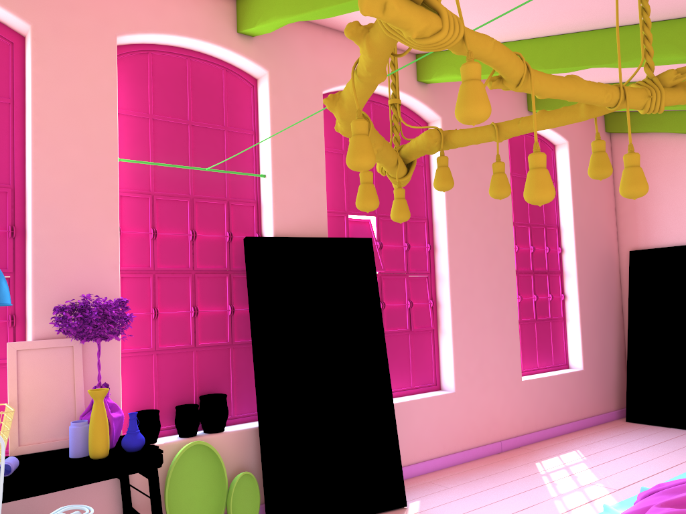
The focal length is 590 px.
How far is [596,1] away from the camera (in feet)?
12.6

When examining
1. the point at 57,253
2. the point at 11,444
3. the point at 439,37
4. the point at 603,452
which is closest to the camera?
the point at 439,37

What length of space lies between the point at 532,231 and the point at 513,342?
151cm

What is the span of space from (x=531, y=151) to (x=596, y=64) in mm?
3031

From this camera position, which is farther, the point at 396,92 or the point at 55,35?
the point at 55,35

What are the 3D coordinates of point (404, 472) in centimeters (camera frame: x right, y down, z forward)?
(57, 192, 547)

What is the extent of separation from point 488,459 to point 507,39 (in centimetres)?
402

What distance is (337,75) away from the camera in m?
5.38

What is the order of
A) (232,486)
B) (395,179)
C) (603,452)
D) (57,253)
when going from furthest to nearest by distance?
(603,452) → (232,486) → (57,253) → (395,179)

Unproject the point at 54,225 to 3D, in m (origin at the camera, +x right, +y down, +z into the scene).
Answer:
(-1.88, -0.25, 3.86)

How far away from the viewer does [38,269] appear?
3786 mm

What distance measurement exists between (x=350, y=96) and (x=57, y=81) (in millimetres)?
2691

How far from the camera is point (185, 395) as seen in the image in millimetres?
4526

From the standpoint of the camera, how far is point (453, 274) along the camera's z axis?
610 cm

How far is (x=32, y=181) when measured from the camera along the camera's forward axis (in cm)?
381

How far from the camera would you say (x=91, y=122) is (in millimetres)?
4054

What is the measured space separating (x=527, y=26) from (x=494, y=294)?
2878mm

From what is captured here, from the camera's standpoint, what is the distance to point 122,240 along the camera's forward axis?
4329 millimetres

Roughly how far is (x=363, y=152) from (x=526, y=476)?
4469 millimetres

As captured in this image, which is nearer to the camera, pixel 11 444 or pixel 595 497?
pixel 11 444

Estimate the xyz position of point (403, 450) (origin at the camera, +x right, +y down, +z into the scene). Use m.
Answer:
(0.56, 1.73, 5.51)

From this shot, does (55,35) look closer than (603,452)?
Yes

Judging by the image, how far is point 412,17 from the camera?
1.55 metres
